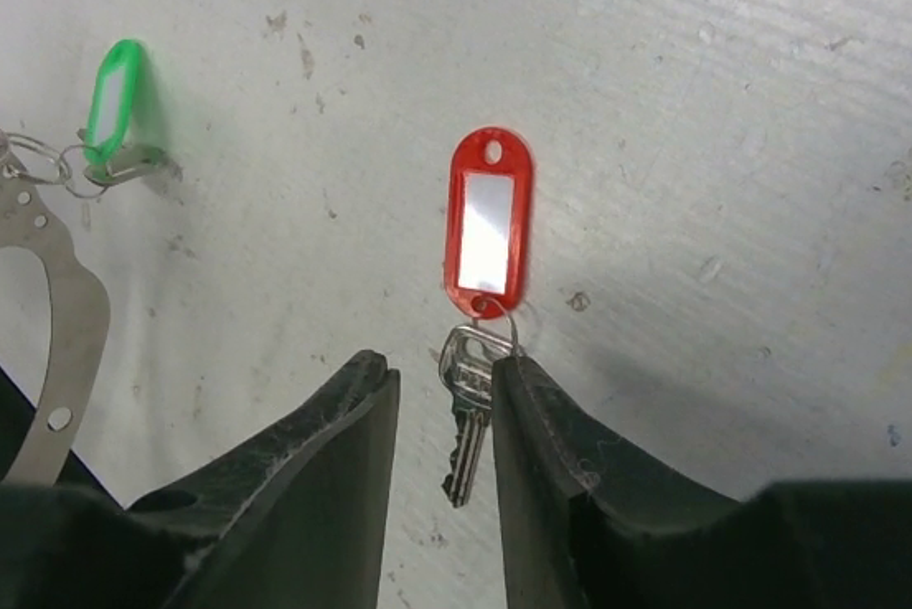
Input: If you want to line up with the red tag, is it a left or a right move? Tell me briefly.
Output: My answer: right.
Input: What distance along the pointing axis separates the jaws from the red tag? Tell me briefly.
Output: Approx. 2.2 inches.
